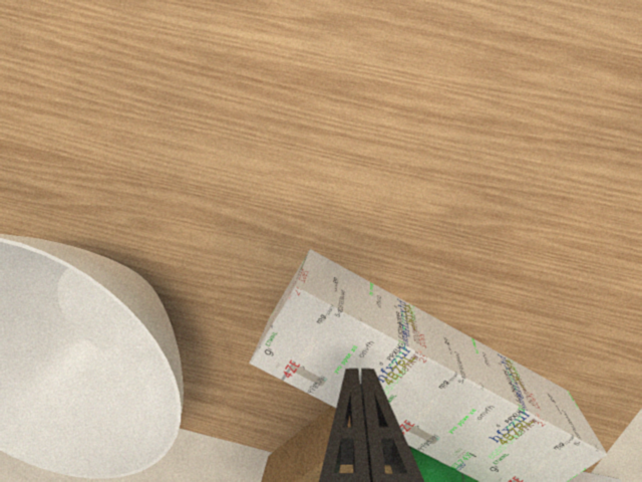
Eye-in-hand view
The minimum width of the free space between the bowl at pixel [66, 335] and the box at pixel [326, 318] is 30 millimetres.
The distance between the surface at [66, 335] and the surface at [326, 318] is 172 millimetres.
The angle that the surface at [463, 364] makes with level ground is 90°.
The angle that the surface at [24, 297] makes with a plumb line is 40°.
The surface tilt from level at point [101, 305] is 0°.
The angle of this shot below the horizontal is 65°.
